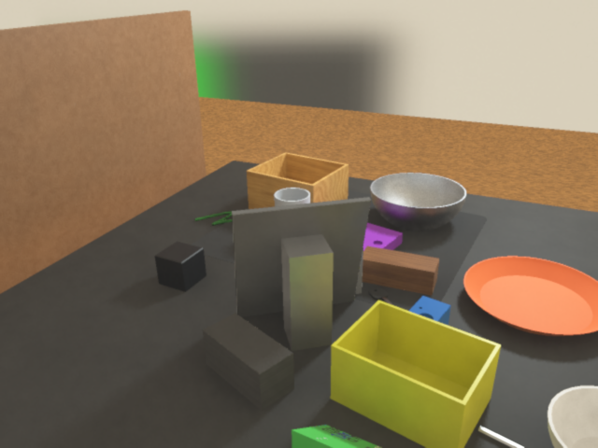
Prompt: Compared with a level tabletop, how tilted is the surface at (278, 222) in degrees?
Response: 75

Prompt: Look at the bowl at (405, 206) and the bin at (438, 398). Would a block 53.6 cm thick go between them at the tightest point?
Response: No.

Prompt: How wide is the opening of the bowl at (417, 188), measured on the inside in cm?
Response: 16.2

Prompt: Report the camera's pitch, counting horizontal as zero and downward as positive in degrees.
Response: 26

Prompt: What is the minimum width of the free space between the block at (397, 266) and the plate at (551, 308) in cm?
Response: 3.8

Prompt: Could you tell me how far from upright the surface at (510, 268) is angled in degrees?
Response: 51

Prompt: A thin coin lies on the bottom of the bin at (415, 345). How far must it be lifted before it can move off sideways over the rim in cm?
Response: 6.7

